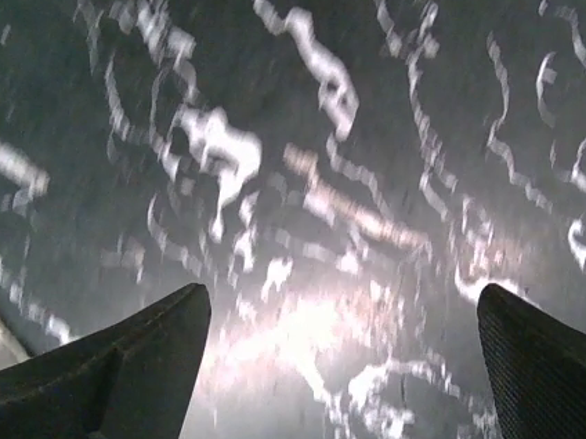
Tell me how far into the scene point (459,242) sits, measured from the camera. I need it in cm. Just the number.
24.3
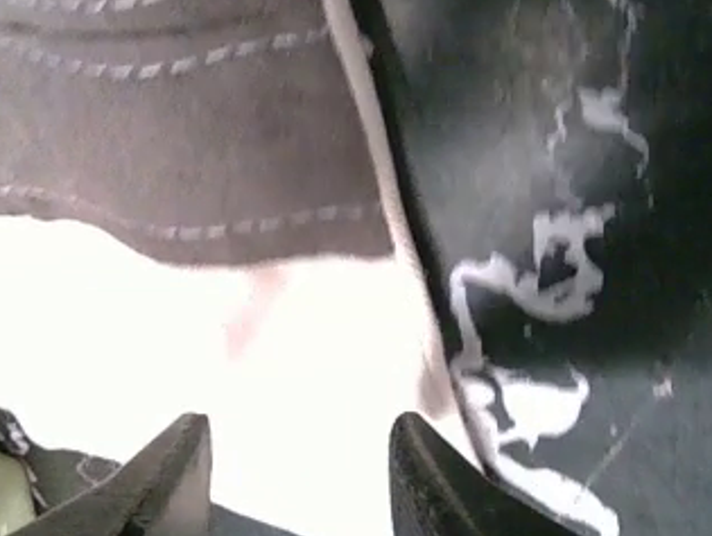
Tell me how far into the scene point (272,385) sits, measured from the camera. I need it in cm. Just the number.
16.2
